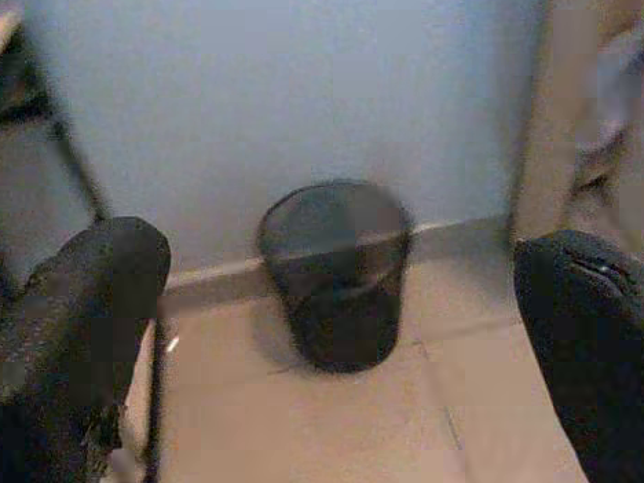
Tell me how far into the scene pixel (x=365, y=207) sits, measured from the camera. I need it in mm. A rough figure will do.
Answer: 993 mm.
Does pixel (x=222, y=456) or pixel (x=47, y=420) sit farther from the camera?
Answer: Pixel (x=222, y=456).
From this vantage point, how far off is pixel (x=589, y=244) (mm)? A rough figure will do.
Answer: 88 mm.
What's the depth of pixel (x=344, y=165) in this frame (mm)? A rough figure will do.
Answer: 938 mm.
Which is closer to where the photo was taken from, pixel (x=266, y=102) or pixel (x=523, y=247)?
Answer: Pixel (x=523, y=247).
